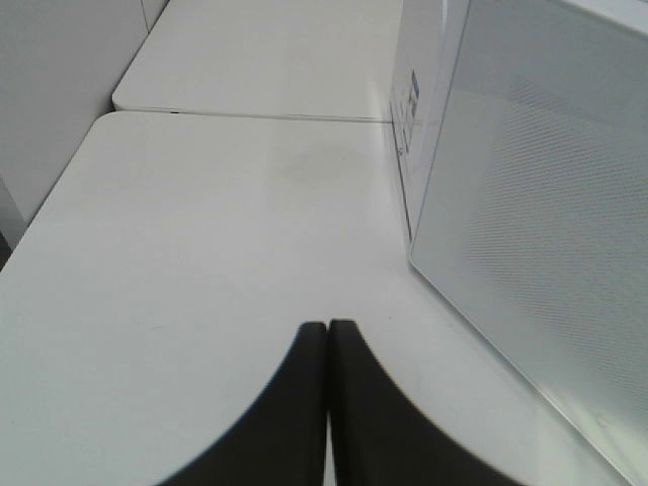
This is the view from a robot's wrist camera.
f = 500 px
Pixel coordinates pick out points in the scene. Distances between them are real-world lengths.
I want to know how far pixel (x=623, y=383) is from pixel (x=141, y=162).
Approximately 46.3 centimetres
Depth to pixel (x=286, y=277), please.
Approximately 42.8 centimetres
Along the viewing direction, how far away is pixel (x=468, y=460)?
Approximately 6.6 centimetres
